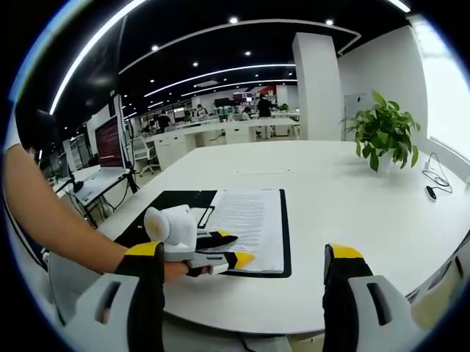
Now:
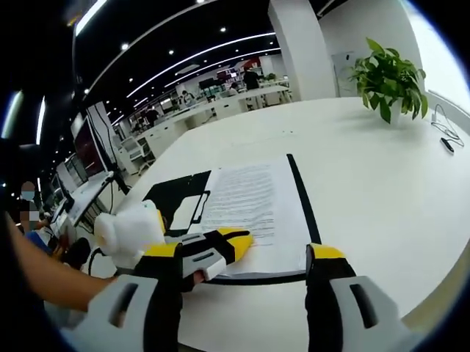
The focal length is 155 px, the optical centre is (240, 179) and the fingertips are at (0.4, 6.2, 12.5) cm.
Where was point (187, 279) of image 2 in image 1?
[197, 269]
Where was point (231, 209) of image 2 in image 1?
[229, 223]
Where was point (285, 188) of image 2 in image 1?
[272, 216]
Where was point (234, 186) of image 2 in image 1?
[234, 207]
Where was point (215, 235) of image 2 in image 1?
[217, 235]
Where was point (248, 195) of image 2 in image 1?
[244, 215]
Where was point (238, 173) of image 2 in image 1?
[238, 197]
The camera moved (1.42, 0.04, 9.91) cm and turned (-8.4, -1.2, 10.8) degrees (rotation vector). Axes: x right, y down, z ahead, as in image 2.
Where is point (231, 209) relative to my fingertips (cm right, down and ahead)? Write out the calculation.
Match in image 1: (229, 223)
Lens distortion: small
Without the rotation = (229, 223) rotated by (8.4, 1.2, -10.8) degrees = (239, 200)
Shift in y = 200 − 209 = -9 px, too small to triangulate
Depth by eye ≈ 28.9 cm
Right of the camera = (x − centre x) × depth / focal length = (231 − 240) × 28.9 / 155 = -1.7 cm
Down from the camera = (y − centre y) × depth / focal length = (209 − 179) × 28.9 / 155 = 5.6 cm
From the fingertips = (right, down, depth) − fingertips = (-1.7, 5.6, 28.9) − (0.4, 6.2, 12.5) = (-2.1, -0.6, 16.4) cm
If I closed now, would that point be between the fingertips? no
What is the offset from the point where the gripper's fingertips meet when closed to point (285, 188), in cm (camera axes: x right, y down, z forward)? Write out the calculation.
Match in image 1: (272, 216)
Lens distortion: small
Without the rotation = (272, 216) rotated by (8.4, 1.2, -10.8) degrees = (279, 186)
Shift in x = 279 − 285 = -6 px, too small to triangulate
Depth by eye ≈ 29.0 cm
Right of the camera = (x − centre x) × depth / focal length = (285 − 240) × 29.0 / 155 = 8.4 cm
Down from the camera = (y − centre y) × depth / focal length = (188 − 179) × 29.0 / 155 = 1.7 cm
From the fingertips = (right, down, depth) − fingertips = (8.4, 1.7, 29.0) − (0.4, 6.2, 12.5) = (8.0, -4.5, 16.5) cm
If I closed now, would that point be between the fingertips? no
